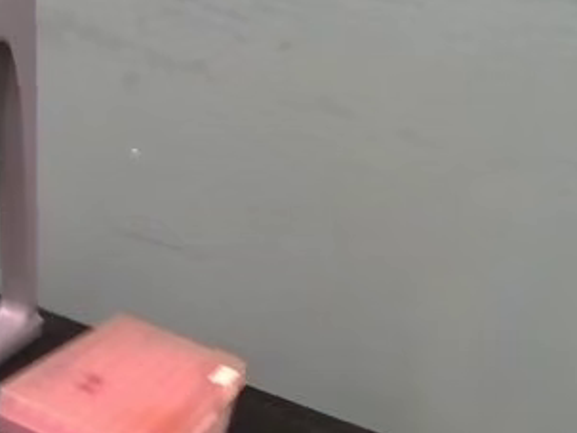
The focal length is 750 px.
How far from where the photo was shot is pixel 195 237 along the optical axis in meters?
0.778

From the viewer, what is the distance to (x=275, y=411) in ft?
1.534

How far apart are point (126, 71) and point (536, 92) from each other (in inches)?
14.92

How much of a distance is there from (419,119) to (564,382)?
0.917 feet

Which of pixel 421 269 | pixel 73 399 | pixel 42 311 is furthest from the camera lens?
pixel 421 269

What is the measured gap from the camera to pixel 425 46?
0.691 metres

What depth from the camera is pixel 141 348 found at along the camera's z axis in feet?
1.280

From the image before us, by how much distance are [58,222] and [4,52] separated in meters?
0.467

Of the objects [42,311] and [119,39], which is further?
[119,39]

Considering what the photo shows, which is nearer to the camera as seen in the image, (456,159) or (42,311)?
(42,311)

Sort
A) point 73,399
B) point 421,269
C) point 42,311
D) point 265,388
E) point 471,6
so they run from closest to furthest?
point 73,399 → point 42,311 → point 471,6 → point 421,269 → point 265,388

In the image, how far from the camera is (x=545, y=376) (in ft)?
2.375

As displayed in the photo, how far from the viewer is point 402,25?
2.270ft

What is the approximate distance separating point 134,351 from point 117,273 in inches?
17.25

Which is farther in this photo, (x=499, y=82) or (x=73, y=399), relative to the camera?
(x=499, y=82)

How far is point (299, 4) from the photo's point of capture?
708 mm

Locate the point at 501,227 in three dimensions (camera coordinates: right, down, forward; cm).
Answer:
(18.9, 1.3, 70.7)

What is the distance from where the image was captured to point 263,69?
72.7cm

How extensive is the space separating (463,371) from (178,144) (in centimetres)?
35.9

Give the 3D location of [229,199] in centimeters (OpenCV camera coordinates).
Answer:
(-6.1, -1.6, 76.1)

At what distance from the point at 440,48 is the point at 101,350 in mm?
438

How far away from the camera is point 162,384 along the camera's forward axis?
1.185 ft

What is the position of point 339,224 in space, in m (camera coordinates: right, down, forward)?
(0.048, 0.009, 0.740)
